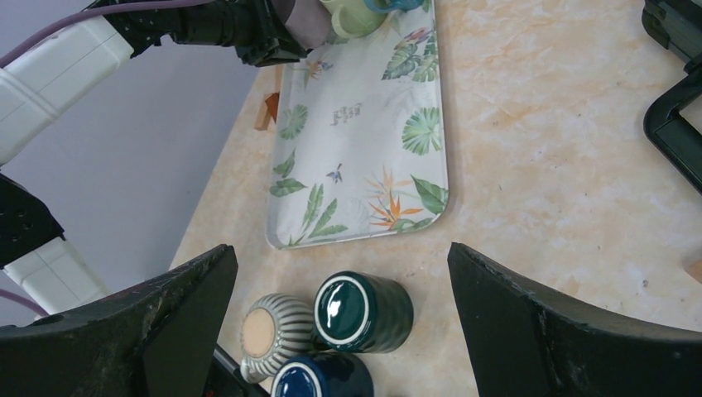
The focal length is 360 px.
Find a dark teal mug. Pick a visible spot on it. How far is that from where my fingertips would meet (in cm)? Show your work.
Where the fingertips would meet: at (341, 250), depth ≈ 14.9 cm
Dark teal mug: at (364, 310), depth ≈ 35.7 cm
Forward = object depth - fingertip depth = 35.7 - 14.9 = 20.8 cm
Right of the fingertips ≈ 1.7 cm
Down from the fingertips ≈ 8.9 cm
Total distance = √(forward² + right² + down²) = √(20.8² + 1.7² + 8.9²) = 22.7 cm
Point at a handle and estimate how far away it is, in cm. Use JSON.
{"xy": [252, 376], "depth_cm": 45.3}
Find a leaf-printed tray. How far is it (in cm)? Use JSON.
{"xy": [359, 182], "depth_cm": 51.6}
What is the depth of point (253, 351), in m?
0.433
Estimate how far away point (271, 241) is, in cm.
56.6
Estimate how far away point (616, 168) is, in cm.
34.8
